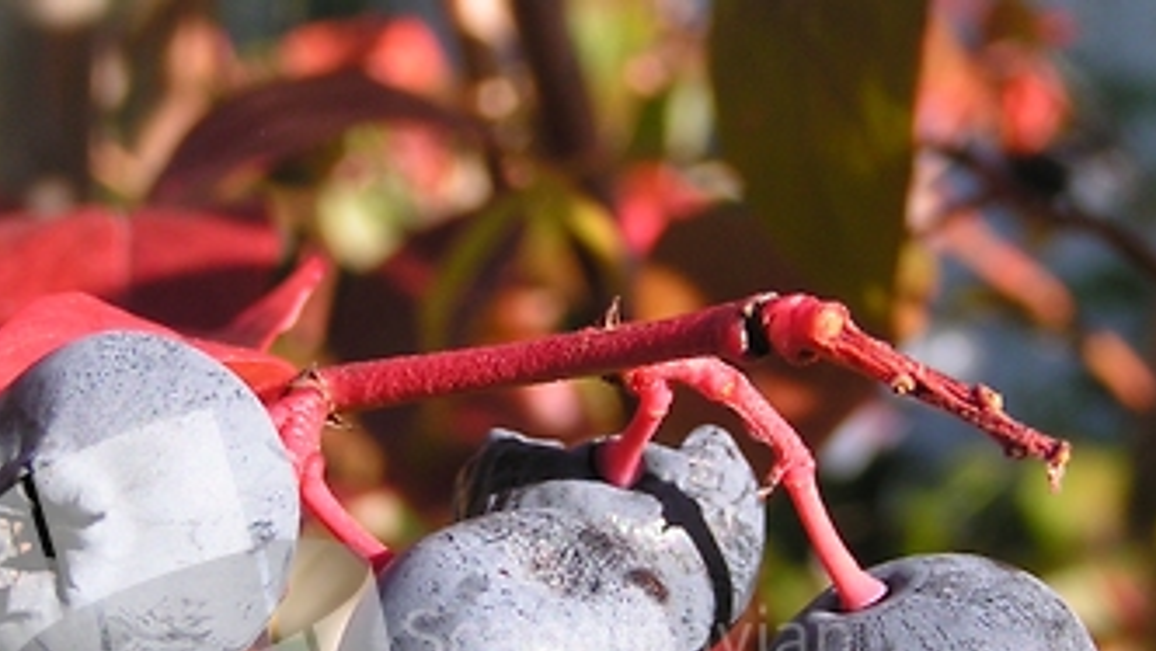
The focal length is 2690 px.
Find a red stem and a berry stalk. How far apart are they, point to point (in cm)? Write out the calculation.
Red stem: at (534, 360), depth ≈ 8.9 cm
Berry stalk: at (771, 436), depth ≈ 9.5 cm
Difference across the image ≈ 0.9 cm
Depth difference = 9.5 - 8.9 = 0.6 cm
Total distance = √(difference across the image² + depth difference²) = √(0.9² + 0.6²) = 1.1 cm
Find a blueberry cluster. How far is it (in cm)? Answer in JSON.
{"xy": [506, 624], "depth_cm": 9.3}
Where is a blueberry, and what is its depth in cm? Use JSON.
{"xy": [113, 523], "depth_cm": 8.6}
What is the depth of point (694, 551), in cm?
10.2
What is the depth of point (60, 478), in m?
0.086
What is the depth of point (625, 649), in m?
0.096
